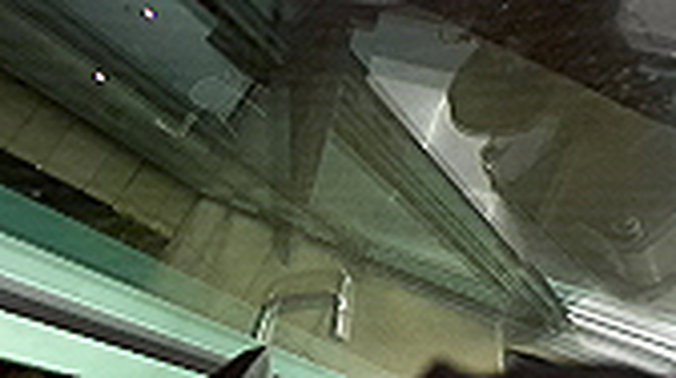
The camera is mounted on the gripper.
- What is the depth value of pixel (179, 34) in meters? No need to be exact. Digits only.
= 0.21
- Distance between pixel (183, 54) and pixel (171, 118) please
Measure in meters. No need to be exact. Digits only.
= 0.05
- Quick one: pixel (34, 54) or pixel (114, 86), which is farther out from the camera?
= pixel (114, 86)
